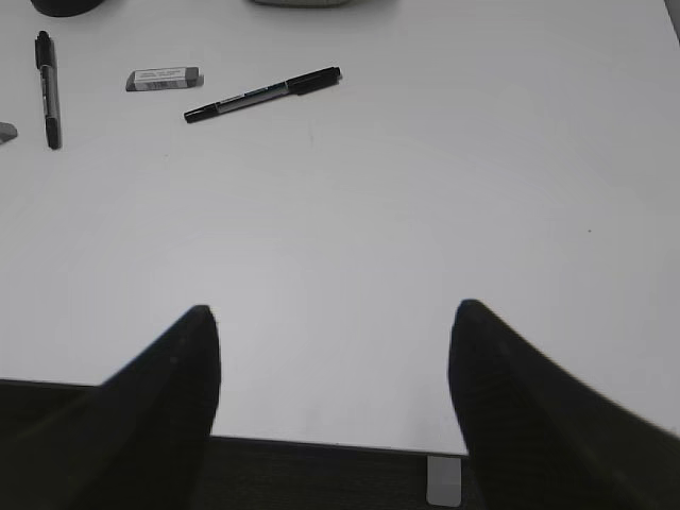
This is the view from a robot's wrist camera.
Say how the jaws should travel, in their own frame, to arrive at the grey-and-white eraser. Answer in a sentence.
I'd say 0.133 metres to the left, 0.011 metres up and 0.370 metres forward.
